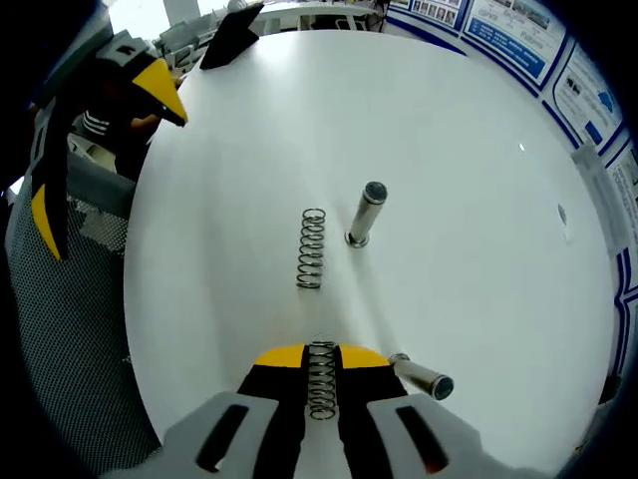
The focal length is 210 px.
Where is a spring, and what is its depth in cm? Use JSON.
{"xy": [313, 219], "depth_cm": 14.6}
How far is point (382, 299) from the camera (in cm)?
13.0
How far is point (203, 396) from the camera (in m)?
0.103
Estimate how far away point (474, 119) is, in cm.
21.1
